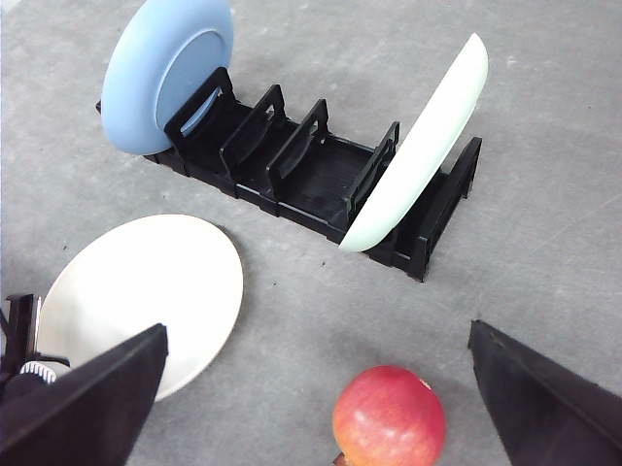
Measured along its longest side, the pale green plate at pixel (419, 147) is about 6.7 in.
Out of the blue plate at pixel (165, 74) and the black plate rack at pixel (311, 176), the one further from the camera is the black plate rack.
